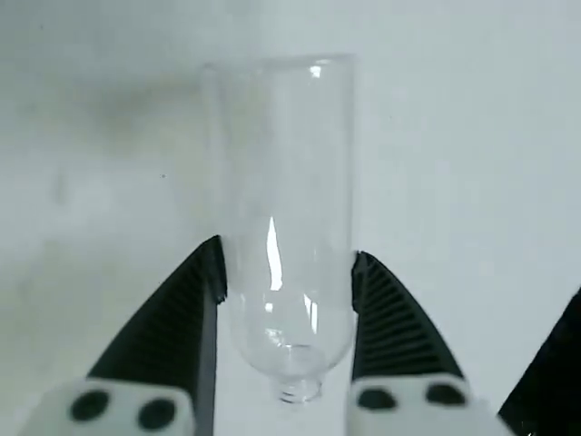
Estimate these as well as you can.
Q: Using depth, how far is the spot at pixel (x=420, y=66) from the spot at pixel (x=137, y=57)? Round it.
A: about 12 cm
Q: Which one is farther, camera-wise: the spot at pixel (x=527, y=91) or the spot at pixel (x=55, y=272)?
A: the spot at pixel (x=527, y=91)
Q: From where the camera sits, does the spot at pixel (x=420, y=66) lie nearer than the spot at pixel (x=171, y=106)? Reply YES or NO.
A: NO
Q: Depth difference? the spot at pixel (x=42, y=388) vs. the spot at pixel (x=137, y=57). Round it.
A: about 3 cm
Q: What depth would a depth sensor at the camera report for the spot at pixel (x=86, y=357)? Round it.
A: about 17 cm
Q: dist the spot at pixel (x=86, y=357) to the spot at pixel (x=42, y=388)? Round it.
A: about 2 cm
